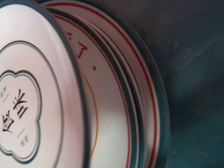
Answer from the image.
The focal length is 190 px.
The surface at (100, 49) is at a depth of 5.0 inches.
From the white plate at (19, 97) to the surface at (100, 49) it is 2.6 inches.
The white plate at (19, 97) lies at roughly 4.9 inches from the camera.
